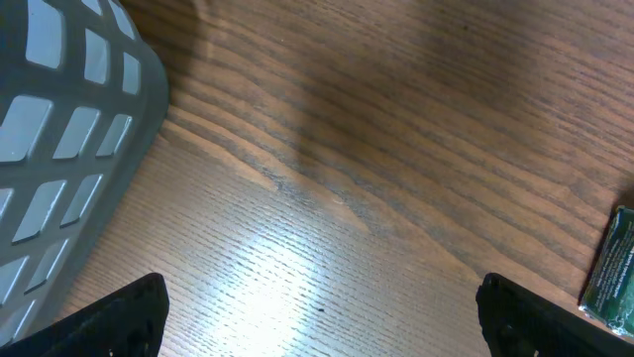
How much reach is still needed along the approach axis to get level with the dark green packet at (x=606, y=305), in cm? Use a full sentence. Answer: Only counting the approach direction, the dark green packet at (x=606, y=305) is forward of the fingertip plane by 5.4 centimetres.
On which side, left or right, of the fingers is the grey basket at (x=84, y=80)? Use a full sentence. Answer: The lateral correction needed for the grey basket at (x=84, y=80) is to the left.
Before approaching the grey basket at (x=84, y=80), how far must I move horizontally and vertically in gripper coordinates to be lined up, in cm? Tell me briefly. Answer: Shift 8.8 centimetres left and 5.3 centimetres up.
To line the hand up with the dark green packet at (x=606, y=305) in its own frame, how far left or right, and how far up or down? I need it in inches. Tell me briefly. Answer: Move the gripper 6.1 inches right and 2.5 inches down.
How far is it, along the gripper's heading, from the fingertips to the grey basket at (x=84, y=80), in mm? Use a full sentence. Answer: Only counting the approach direction, the grey basket at (x=84, y=80) is forward of the fingertip plane by 53 millimetres.
